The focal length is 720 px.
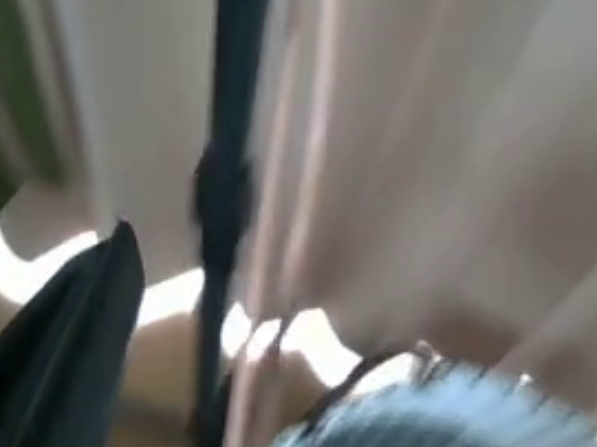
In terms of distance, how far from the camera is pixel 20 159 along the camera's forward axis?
0.79m

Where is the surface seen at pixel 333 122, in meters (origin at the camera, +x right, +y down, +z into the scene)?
(0.040, -0.105, 0.770)

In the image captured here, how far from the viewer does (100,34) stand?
2.343 ft

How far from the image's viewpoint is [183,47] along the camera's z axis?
2.339 ft

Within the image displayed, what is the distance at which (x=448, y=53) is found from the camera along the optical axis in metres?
0.65

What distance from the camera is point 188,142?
86.0cm

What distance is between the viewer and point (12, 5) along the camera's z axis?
642 mm

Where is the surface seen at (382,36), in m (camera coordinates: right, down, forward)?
(0.078, -0.167, 0.658)

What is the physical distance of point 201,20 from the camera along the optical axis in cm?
68.7

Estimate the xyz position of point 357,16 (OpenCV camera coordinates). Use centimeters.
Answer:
(5.5, -18.1, 64.9)

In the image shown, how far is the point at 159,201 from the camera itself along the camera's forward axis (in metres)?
0.99

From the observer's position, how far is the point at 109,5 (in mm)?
675
